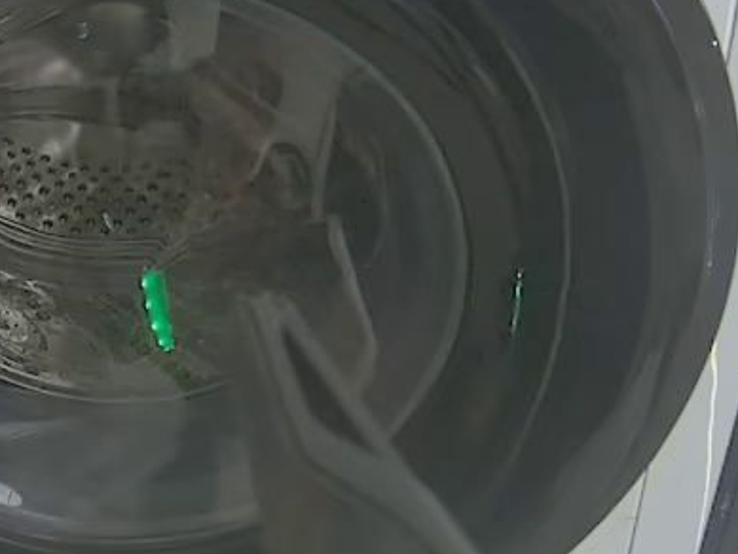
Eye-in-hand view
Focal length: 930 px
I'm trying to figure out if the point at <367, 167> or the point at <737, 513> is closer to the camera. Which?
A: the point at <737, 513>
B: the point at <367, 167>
B: the point at <367, 167>
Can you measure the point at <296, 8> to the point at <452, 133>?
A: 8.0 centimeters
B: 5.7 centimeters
A: 8.0 centimeters
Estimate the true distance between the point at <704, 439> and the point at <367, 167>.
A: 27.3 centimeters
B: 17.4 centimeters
A: 27.3 centimeters
